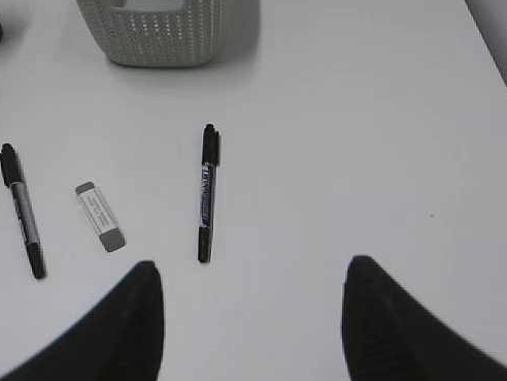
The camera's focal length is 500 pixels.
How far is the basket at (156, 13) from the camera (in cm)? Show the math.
True size ≈ 12.9 cm
Edge pixels: (82, 16), (225, 16)
Size in the image = 225 − 82 = 143 px
Depth = focal length × true size ÷ size in the image = 500 × 12.9 ÷ 143 = 45.1 cm
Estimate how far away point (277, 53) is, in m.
0.533
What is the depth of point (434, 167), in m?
0.439
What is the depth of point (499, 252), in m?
0.387
